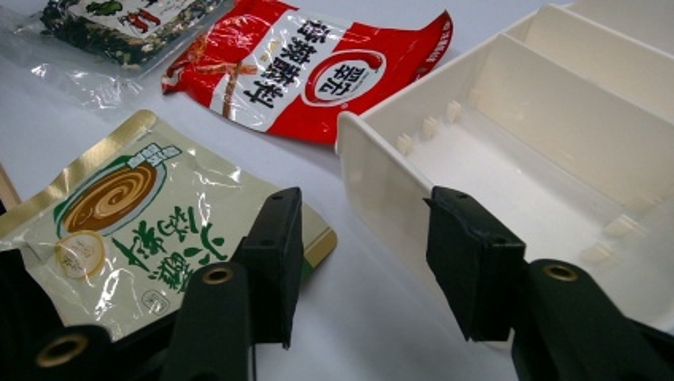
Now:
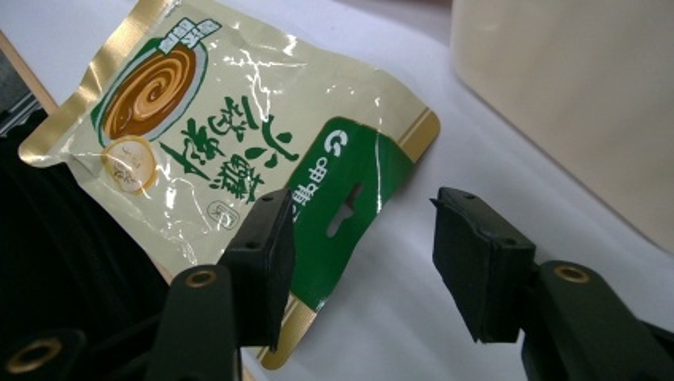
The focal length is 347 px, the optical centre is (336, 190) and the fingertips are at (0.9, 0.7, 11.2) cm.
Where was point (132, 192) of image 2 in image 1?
[76, 279]
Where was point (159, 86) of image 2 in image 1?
[121, 193]
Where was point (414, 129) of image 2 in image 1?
[316, 242]
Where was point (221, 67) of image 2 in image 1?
[176, 183]
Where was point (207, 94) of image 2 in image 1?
[160, 202]
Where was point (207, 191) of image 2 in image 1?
[145, 281]
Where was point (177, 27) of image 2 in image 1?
[145, 149]
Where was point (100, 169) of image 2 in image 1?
[50, 256]
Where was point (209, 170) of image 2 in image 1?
[150, 263]
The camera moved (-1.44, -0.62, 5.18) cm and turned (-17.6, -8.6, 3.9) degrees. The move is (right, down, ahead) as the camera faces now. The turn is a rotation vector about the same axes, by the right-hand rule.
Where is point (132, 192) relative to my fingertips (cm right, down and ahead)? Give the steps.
Same point in image 1: (76, 279)
Lens distortion: small
Without the rotation = (76, 279) rotated by (17.6, 8.6, -3.9) degrees = (159, 181)
Shift in x = 159 - 132 = 27 px
Pixels from centre = 159 - 336 = -177 px
Depth = (focal length * move right - pixels from centre * move ahead) / shift = (347 * (-1.44) - (-177) * 5.18) / 27 = (-499.68 - (-916.86)) / 27 = 417.18 / 27 = 15.5 cm
Right of the camera = (x - centre x) * depth / focal length = (132 - 336) * 15.5 / 347 = -9.1 cm
Down from the camera = (y - centre y) * depth / focal length = (192 - 190) * 15.5 / 347 = 0.1 cm
From the fingertips = (right, down, depth) - fingertips = (-9.1, 0.1, 15.5) - (0.9, 0.7, 11.2) = (-10.0, -0.6, 4.3) cm
Would the fingertips close on that exact spot? no
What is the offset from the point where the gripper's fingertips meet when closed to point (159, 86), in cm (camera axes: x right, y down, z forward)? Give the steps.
Same point in image 1: (121, 193)
Lens distortion: small
Without the rotation = (121, 193) rotated by (17.6, 8.6, -3.9) degrees = (178, 100)
Shift in x = 178 - 159 = 19 px
Pixels from centre = 178 - 336 = -158 px
Depth = (focal length * move right - pixels from centre * move ahead) / shift = (347 * (-1.44) - (-158) * 5.18) / 19 = (-499.68 - (-818.44)) / 19 = 318.76 / 19 = 16.8 cm
Right of the camera = (x - centre x) * depth / focal length = (159 - 336) * 16.8 / 347 = -8.6 cm
Down from the camera = (y - centre y) * depth / focal length = (86 - 190) * 16.8 / 347 = -5.0 cm
From the fingertips = (right, down, depth) - fingertips = (-8.6, -5.0, 16.8) - (0.9, 0.7, 11.2) = (-9.5, -5.7, 5.6) cm
Would the fingertips close on that exact spot? no
